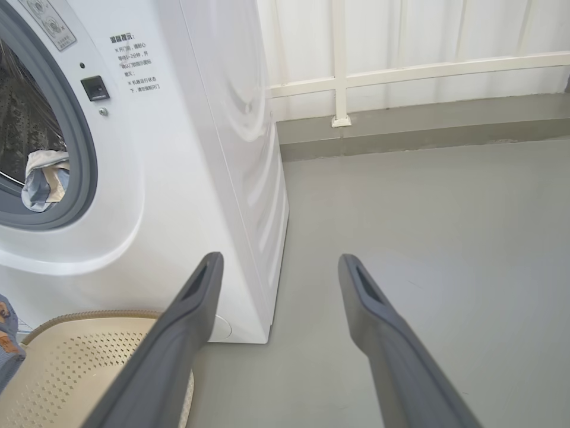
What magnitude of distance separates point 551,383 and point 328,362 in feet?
0.93

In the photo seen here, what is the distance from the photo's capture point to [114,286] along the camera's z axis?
41.2cm

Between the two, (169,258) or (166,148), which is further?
(169,258)

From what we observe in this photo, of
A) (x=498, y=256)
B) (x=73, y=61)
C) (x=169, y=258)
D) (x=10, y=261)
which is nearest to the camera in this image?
(x=73, y=61)

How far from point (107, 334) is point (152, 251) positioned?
0.752 ft

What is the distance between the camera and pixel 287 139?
3.014 ft

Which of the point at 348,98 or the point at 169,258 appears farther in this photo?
the point at 348,98

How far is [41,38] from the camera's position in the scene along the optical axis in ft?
0.77

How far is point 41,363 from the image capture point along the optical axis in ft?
1.46

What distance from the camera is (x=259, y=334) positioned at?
0.45 meters

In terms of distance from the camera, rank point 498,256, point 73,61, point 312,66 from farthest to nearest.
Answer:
point 312,66 > point 498,256 > point 73,61

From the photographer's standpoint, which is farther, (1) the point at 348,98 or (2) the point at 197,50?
(1) the point at 348,98

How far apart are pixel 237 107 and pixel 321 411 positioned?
41.0 centimetres

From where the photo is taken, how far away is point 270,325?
0.49 m

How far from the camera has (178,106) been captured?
236mm

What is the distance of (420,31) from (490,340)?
782 millimetres

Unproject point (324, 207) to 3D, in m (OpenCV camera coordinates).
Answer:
(0.100, -0.014, 0.739)

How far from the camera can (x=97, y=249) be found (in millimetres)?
386

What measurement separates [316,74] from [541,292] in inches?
29.28

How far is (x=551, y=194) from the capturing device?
0.64 metres

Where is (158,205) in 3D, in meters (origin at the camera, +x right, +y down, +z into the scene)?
(-0.134, -0.009, 0.306)

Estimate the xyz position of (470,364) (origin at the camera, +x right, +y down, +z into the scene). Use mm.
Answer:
(256, 207, 406)

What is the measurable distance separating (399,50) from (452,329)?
74.3cm
